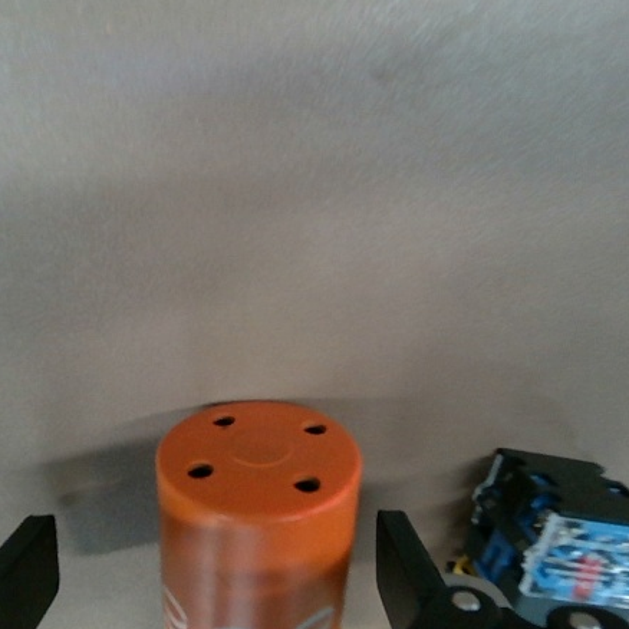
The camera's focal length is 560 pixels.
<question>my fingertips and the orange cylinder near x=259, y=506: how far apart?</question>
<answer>About 6.0 cm.</answer>
